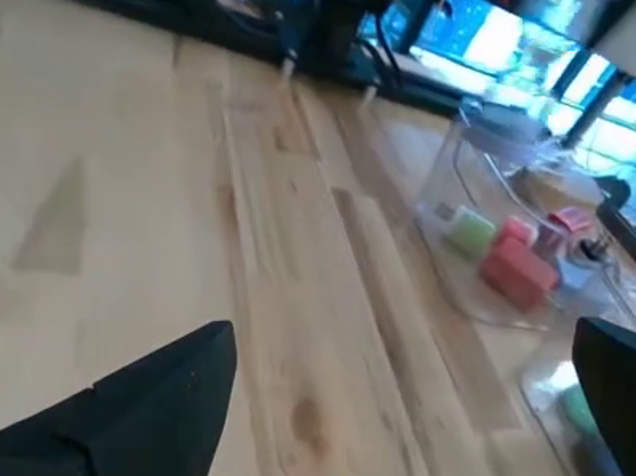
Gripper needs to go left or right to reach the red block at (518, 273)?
Right.
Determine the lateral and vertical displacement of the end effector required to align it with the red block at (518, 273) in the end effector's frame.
Right 11.6 cm, then down 11.6 cm.
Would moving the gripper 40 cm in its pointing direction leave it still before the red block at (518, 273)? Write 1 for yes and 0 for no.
0
